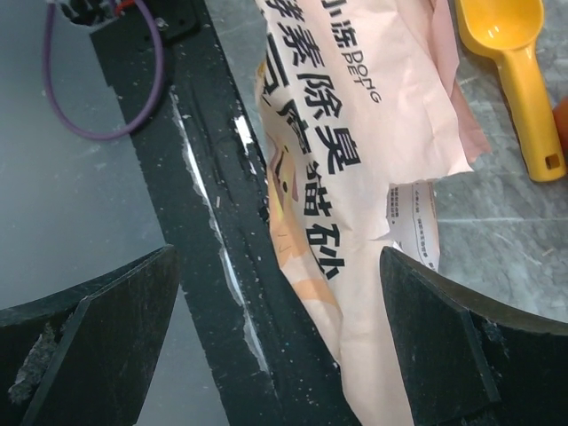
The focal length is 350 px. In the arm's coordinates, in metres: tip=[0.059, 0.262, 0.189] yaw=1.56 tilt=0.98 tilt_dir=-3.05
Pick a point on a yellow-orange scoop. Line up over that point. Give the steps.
Yellow-orange scoop: pixel (500, 30)
Spot straight below the gripper: (302, 250)
Gap right in the image ≈ 0.160 m
Gap up in the image ≈ 0.183 m
Image right, in the arm's axes = (cos(yaw), sin(yaw)) = (cos(1.56), sin(1.56)) = (0.011, 1.000)
Image up, in the arm's axes = (-sin(yaw), cos(yaw)) = (-1.000, 0.011)
Move = gap right × image right + gap up × image up = 0.160 × (0.011, 1.000) + 0.183 × (-1.000, 0.011) = (-0.181, 0.162) m
New position = tip + move = (0.059, 0.262) + (-0.181, 0.162) = (-0.122, 0.424) m
Length of the move = √((-0.181)² + 0.162²) = 0.243 m
Lined up before the move (within 0.02 m)? 0.243 ≥ 0.02, so no
